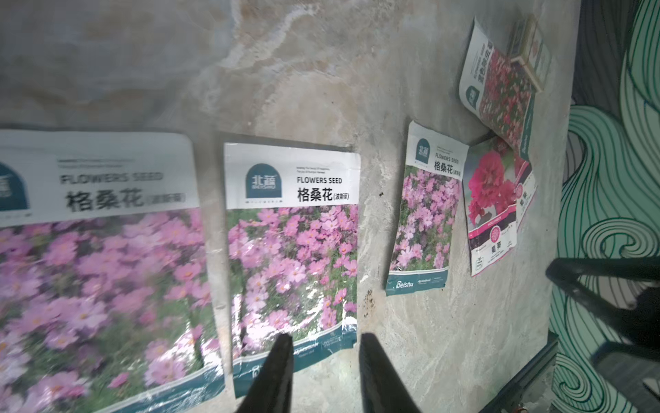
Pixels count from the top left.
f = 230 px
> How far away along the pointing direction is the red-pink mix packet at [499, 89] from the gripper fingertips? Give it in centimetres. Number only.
28.5
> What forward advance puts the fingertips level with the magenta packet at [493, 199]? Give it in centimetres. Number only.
24.5
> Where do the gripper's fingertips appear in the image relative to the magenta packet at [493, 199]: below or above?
below
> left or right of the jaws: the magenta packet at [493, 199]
right
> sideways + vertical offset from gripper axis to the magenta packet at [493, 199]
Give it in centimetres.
24.5 to the right / 5.1 down
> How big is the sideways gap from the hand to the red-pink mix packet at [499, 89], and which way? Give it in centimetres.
23.6 to the right
